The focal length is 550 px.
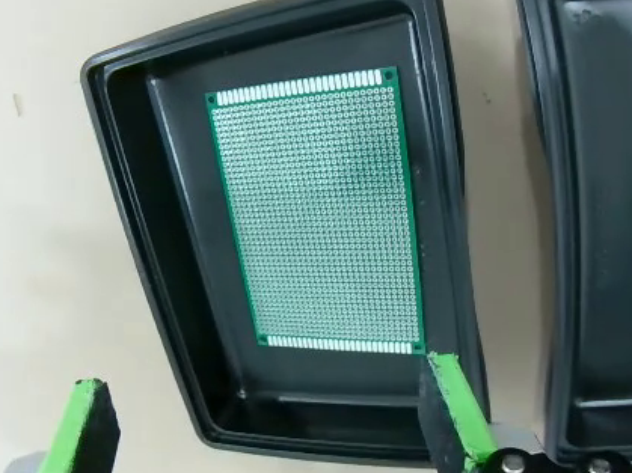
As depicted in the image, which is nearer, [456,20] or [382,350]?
[456,20]

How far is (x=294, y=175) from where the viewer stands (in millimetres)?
216

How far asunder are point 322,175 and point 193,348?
0.322ft

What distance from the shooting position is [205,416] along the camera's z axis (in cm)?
24.8

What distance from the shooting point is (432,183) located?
19.8cm

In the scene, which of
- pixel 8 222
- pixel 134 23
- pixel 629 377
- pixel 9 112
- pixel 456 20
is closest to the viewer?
pixel 456 20

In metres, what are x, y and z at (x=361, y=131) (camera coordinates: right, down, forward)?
(0.017, -0.039, 0.200)

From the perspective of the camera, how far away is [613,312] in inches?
7.48

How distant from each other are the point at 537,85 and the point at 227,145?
0.412ft

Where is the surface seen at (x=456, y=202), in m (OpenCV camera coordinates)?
(0.045, -0.011, 0.169)

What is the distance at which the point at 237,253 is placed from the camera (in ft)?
0.782

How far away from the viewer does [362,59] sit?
0.190 m

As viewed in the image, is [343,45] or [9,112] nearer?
[343,45]

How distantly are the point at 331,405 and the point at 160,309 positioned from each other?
9.2 cm

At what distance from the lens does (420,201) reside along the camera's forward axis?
0.203 meters

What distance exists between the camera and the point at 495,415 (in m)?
0.228

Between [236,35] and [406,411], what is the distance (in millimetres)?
174

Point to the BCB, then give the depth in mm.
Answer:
(323, 211), 218 mm
